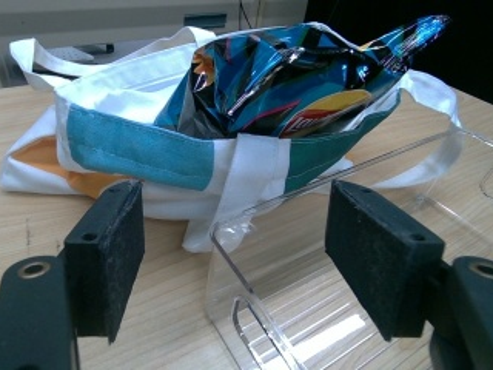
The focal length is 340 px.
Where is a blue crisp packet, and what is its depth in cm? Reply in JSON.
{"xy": [281, 80], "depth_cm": 17.1}
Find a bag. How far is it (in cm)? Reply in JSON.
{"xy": [94, 144], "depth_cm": 19.8}
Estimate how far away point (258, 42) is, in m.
0.172
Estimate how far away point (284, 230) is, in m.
0.286
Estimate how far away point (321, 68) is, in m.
0.171
